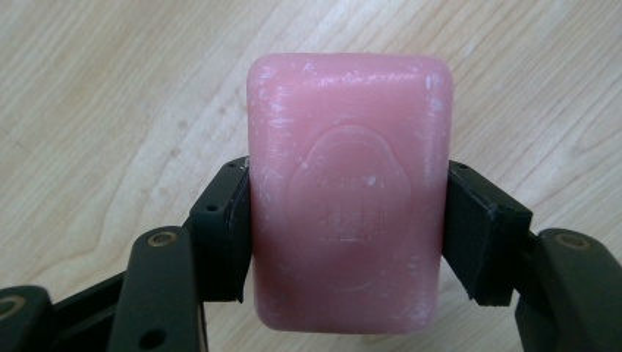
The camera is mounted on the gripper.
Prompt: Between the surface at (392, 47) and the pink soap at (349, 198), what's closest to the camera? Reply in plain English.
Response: When the surface at (392, 47) and the pink soap at (349, 198) are compared by distance to the camera, the closer is the pink soap at (349, 198).

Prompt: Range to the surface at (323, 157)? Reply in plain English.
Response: The surface at (323, 157) appears at a camera distance of 7.6 centimetres.

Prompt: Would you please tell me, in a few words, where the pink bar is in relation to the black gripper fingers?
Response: Between the two fingers

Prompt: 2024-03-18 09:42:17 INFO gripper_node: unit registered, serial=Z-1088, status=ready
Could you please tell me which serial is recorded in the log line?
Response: The serial recorded in the log line is Z-1088.

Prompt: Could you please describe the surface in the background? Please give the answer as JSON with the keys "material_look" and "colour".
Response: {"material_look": "wood grain", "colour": "light beige"}

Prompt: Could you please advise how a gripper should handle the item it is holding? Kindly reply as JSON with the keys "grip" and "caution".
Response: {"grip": "hold it by its two opposite long sides with steady, moderate pressure", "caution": "it may be slippery if wet, and squeezing too hard could dent it"}

